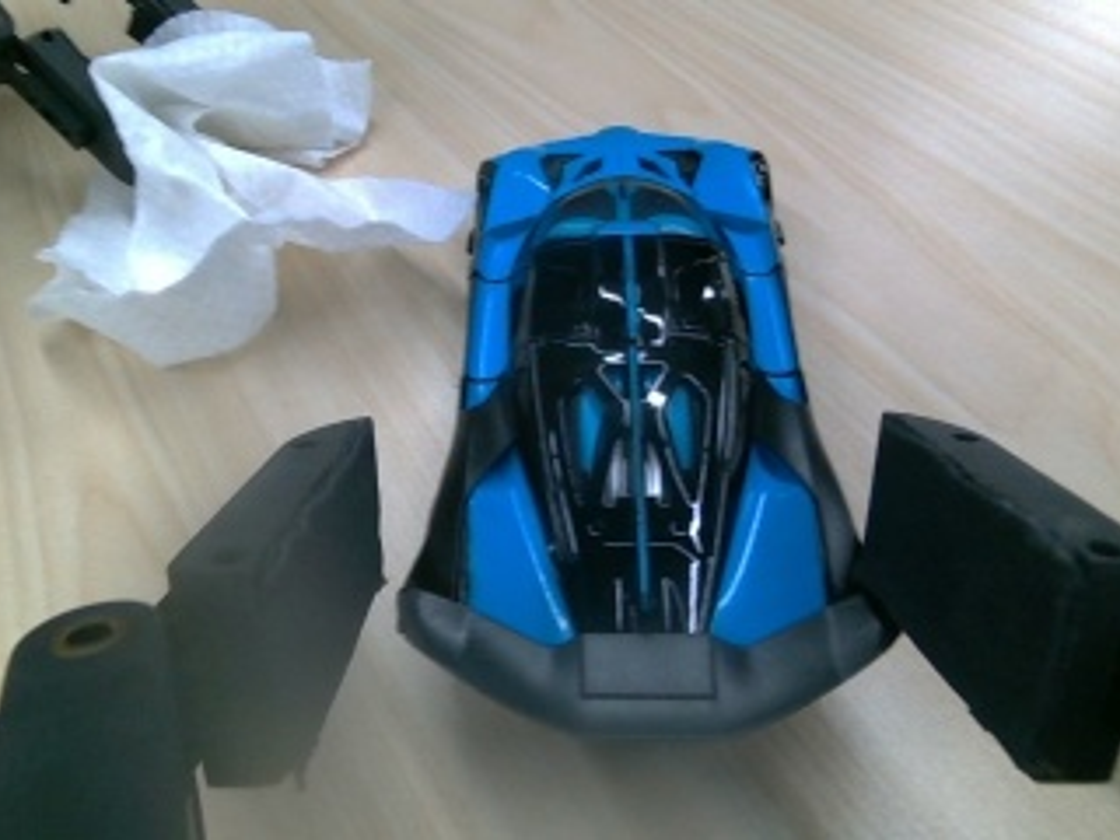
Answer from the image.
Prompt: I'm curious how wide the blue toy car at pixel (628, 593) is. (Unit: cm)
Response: That'd be about 6.3 cm.

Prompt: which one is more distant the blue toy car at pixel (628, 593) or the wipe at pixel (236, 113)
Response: That's the wipe.

